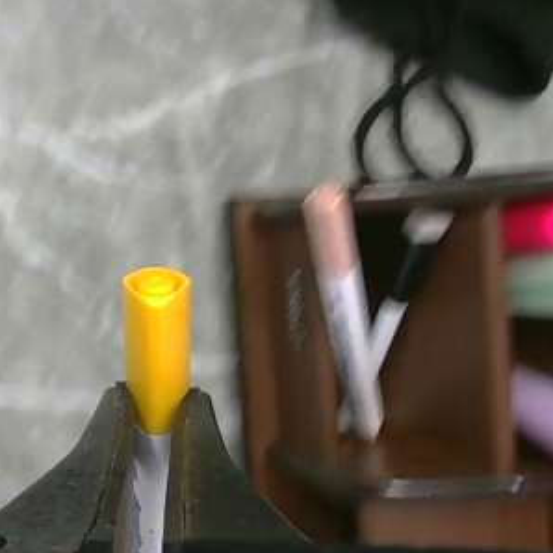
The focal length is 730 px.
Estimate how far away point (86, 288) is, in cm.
30.7
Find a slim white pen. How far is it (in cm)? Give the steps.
Pixel: (329, 223)
Edges: (325, 317), (369, 309)
Size in pixels = √((369 − 325)² + (317 − 309)²) = 45 px
Physical size ≈ 1.6 cm
Distance = focal length × physical size ÷ size in pixels = 730 × 1.6 ÷ 45 = 26.0 cm
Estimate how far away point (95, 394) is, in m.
0.309
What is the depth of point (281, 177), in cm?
33.6
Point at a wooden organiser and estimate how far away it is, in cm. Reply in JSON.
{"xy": [450, 477], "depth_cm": 25.2}
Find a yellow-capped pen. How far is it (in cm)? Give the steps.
Pixel: (156, 310)
Edges: (156, 268), (156, 435)
Size in pixels = 435 − 268 = 167 px
Physical size ≈ 3.1 cm
Distance = focal length × physical size ÷ size in pixels = 730 × 3.1 ÷ 167 = 13.6 cm
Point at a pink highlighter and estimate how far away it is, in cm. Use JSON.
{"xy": [539, 227], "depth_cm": 24.0}
